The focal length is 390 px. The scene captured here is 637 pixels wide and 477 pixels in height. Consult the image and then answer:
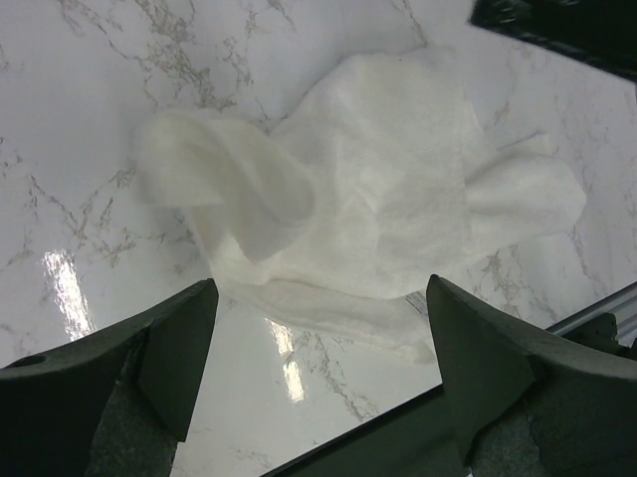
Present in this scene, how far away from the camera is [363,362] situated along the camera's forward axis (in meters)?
0.405

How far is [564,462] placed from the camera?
0.068 meters

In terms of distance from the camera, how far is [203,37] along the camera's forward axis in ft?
1.073

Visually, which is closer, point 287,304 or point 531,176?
point 287,304

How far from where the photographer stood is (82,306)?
29.4cm

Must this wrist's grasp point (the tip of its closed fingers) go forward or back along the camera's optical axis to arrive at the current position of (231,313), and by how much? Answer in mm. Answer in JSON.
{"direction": "forward", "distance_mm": 195}

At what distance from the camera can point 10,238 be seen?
0.899ft

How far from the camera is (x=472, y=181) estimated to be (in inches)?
17.62

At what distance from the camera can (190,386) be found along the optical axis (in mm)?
122

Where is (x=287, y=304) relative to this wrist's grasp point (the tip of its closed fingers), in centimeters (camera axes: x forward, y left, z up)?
(18.8, 3.0, -3.7)

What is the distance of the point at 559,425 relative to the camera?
0.216 ft

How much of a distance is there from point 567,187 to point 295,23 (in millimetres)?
362

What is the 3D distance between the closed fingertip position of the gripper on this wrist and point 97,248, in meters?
0.228

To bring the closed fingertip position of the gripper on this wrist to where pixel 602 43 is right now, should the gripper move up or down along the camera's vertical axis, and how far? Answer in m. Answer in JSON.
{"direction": "up", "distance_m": 0.089}

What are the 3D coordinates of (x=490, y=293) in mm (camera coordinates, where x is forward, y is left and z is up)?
(483, -206, -67)

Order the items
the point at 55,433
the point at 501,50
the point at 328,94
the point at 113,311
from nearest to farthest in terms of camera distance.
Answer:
the point at 55,433
the point at 113,311
the point at 328,94
the point at 501,50

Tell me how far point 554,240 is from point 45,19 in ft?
1.977

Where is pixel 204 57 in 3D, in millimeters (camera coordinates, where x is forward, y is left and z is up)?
(328, 101, 155)

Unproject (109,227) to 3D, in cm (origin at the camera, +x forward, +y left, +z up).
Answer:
(30.1, 16.6, 1.0)

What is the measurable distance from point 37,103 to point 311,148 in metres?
0.205

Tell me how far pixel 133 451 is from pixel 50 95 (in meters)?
0.294

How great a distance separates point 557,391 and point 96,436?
0.274ft

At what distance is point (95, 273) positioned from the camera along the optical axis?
29.7cm

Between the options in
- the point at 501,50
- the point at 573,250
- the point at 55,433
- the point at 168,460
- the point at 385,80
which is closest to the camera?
the point at 55,433

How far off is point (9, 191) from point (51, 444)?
28.4 centimetres

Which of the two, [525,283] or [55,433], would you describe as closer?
[55,433]

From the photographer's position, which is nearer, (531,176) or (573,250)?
(531,176)
